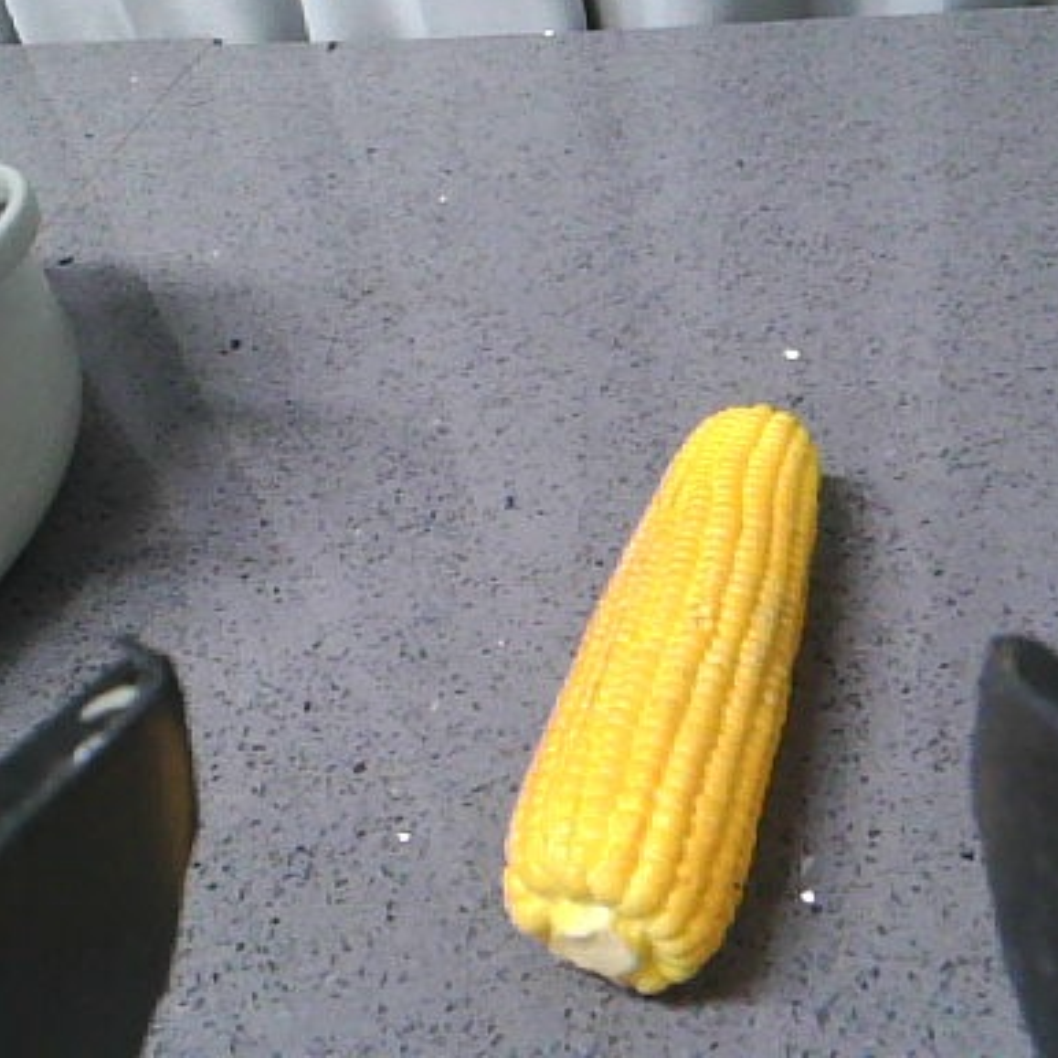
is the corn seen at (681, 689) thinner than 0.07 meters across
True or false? True.
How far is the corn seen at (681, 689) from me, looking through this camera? It's roughly 28.9 centimeters from the lens.
